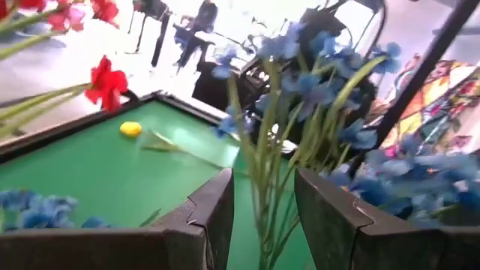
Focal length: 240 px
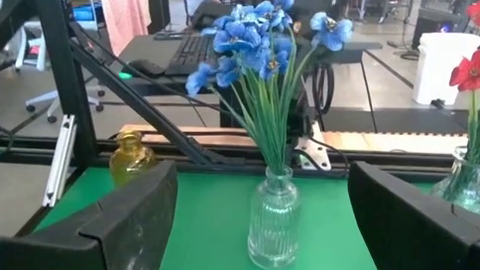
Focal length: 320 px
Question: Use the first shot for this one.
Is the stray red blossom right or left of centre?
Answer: left

